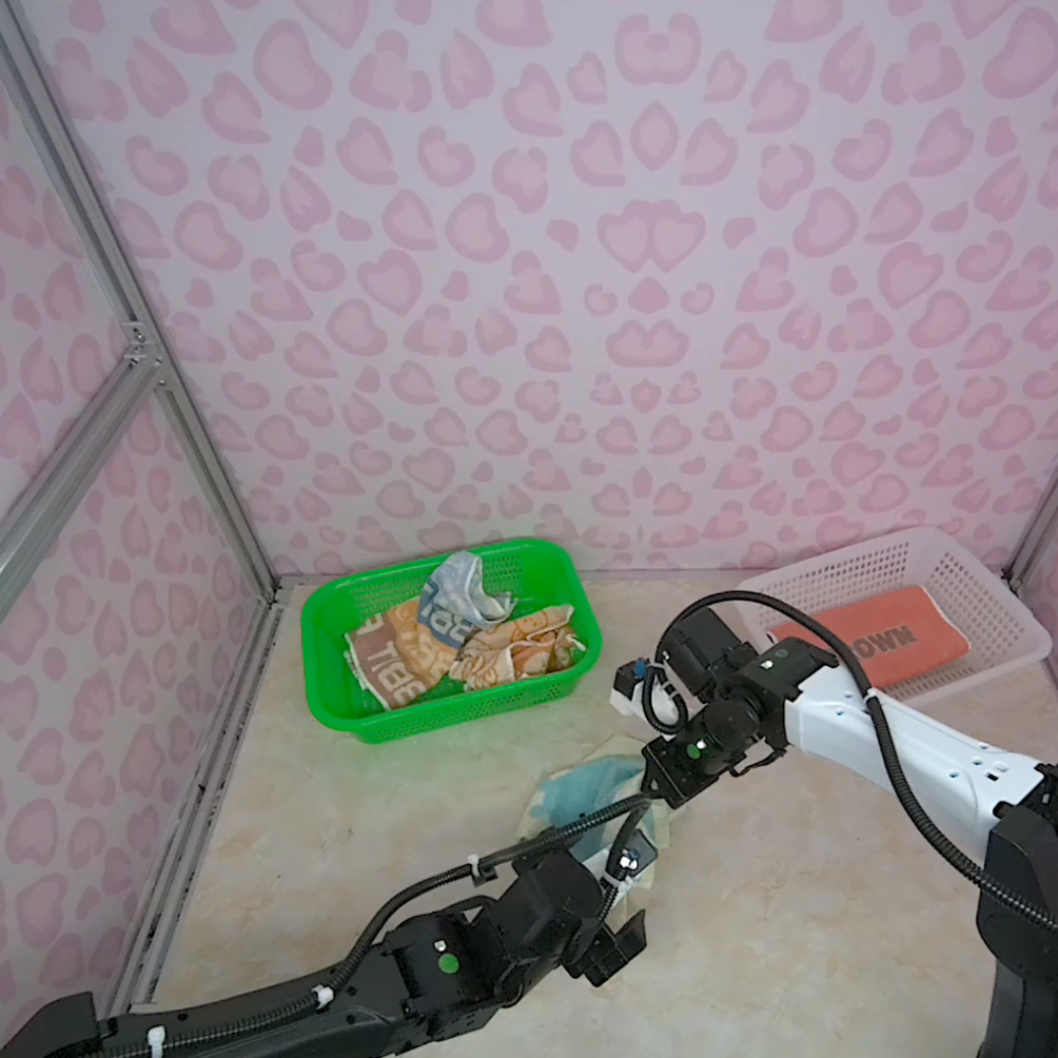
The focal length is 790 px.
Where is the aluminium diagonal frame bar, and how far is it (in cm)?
(126, 396), 87.2 cm
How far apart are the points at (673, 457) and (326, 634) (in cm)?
54.2
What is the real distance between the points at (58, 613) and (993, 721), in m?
1.12
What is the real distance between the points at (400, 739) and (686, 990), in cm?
47.1
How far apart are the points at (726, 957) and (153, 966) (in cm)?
64.0
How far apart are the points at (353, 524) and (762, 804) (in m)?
0.72
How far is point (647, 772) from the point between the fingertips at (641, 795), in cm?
11.1
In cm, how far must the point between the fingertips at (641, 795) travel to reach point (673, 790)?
12.0
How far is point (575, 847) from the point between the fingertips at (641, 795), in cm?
14.0
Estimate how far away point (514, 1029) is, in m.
0.82
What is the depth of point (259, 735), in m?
1.06
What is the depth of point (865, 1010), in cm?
83.1
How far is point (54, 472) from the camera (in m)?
0.78
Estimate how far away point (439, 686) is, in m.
1.09
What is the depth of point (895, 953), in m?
0.86
